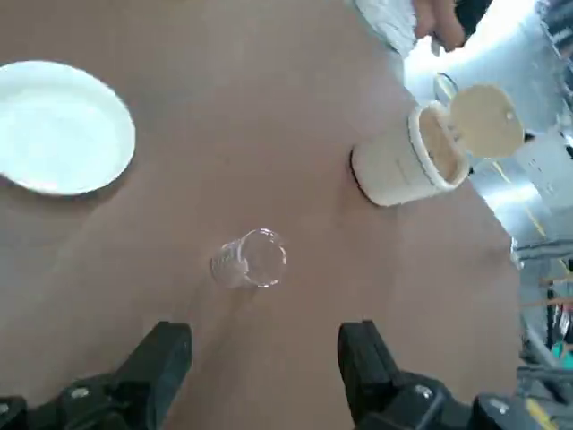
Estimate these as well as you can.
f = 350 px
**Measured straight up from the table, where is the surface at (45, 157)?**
24 millimetres

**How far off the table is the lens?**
368 millimetres

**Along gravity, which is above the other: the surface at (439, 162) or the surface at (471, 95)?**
the surface at (471, 95)

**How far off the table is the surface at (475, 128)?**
169 millimetres

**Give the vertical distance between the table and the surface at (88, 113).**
24 millimetres

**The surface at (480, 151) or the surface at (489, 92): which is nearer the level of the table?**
the surface at (480, 151)

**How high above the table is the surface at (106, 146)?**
26 millimetres

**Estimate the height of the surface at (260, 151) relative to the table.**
0 millimetres

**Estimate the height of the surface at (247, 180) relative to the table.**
0 millimetres

